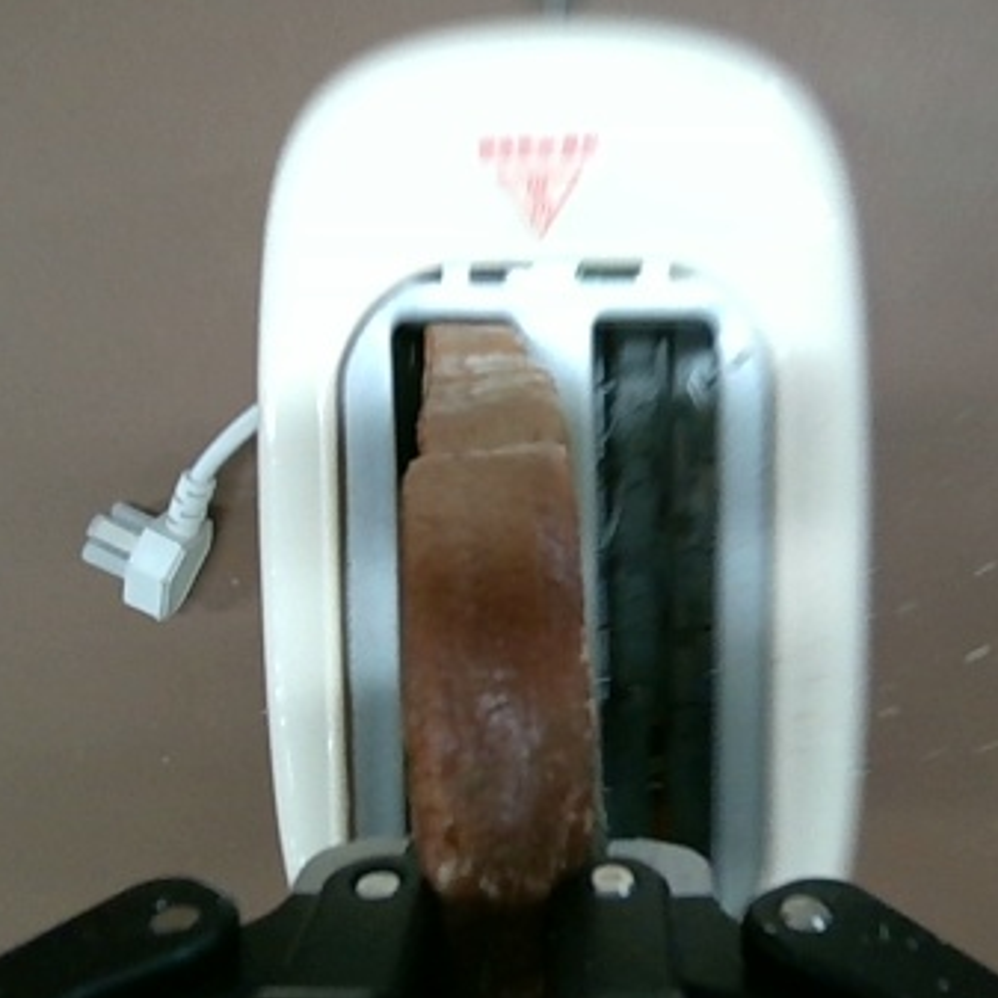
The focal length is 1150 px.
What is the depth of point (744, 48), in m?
0.38
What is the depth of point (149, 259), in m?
0.40
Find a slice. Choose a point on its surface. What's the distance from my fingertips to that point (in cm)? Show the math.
Where the fingertips would meet: pixel (522, 793), depth: about 16.4 cm
Slice: pixel (499, 644), depth: about 11.1 cm
Forward = object depth - fingertip depth = 11.1 - 16.4 = -5.3 cm
Right of the fingertips: about 0.1 cm
Down from the fingertips: about -3.5 cm
Straight-line distance = sqrt(forward^2 + right^2 + down^2) = sqrt((-5.3)^2 + 0.1^2 + (-3.5)^2) = 6.4 cm
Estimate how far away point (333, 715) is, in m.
0.24
